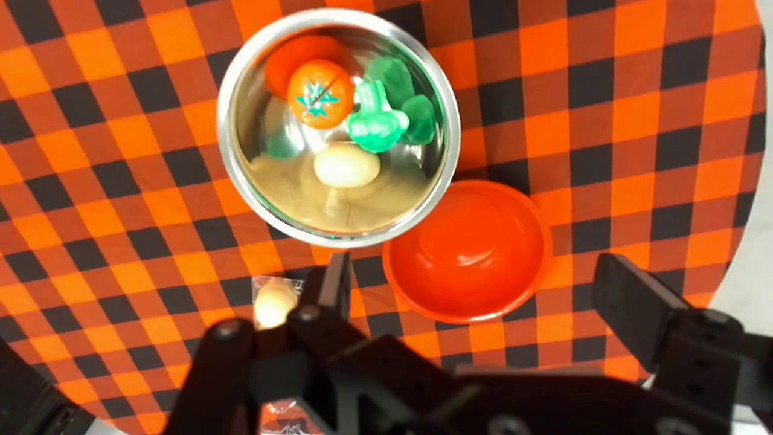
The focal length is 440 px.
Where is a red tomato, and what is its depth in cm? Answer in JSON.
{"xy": [320, 96], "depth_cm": 37.0}
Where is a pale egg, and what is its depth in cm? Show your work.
Pixel: (346, 166)
Edges: (313, 164), (380, 164)
Apparent size = 380 - 313 = 67 px
Physical size ≈ 6.4 cm
Depth = focal length × physical size / apparent size = 440 × 6.4 / 67 = 42.0 cm
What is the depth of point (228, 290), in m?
0.53
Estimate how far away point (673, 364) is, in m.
0.09
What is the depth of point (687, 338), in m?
0.10
